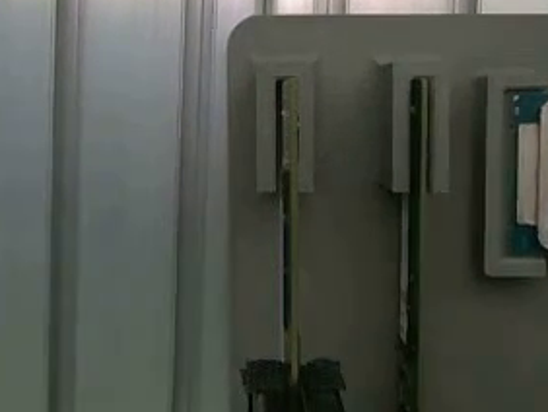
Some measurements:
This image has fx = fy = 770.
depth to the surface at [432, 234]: 23 centimeters
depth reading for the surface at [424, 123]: 20 centimeters
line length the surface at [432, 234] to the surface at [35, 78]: 13 centimeters
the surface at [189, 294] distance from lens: 24 centimeters
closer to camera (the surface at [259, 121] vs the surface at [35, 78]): The surface at [259, 121]
